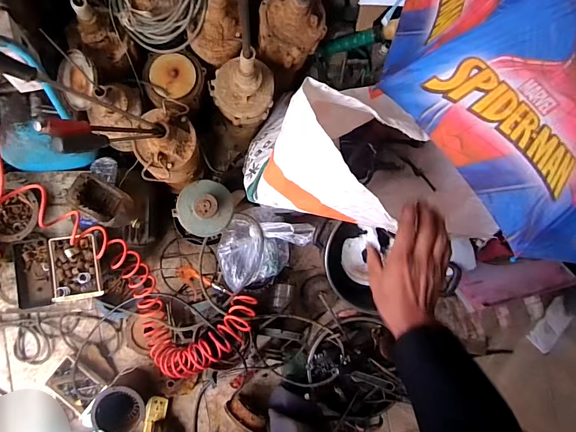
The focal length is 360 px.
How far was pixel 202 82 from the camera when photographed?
3.002ft

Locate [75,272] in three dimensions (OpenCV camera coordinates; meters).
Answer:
(-0.565, 0.151, 0.873)

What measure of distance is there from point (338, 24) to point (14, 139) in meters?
0.914

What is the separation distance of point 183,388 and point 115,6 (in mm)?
1102

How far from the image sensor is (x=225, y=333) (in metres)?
0.983

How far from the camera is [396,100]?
0.676 meters

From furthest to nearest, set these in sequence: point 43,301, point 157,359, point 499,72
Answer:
point 157,359 > point 43,301 > point 499,72

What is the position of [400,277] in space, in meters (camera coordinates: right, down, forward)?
(0.138, 0.080, 0.481)

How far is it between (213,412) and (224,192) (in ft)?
2.508

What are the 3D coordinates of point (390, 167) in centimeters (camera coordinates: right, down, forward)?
(26.9, -13.1, 103.9)

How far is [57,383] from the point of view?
39.86 inches

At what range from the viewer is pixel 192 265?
1200 millimetres

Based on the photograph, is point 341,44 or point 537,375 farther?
point 537,375

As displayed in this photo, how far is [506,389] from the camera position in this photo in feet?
4.588

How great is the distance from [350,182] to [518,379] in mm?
1266

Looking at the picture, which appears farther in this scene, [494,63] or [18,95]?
[18,95]

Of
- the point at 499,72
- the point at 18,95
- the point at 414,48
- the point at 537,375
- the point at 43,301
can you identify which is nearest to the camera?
the point at 499,72

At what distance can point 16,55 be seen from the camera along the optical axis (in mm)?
611

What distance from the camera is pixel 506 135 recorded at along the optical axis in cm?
59.2

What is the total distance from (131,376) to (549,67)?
119.3cm

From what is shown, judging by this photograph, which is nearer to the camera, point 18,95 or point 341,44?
point 18,95

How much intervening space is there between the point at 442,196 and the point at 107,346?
1.062m

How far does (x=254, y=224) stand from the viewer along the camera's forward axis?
1028 mm
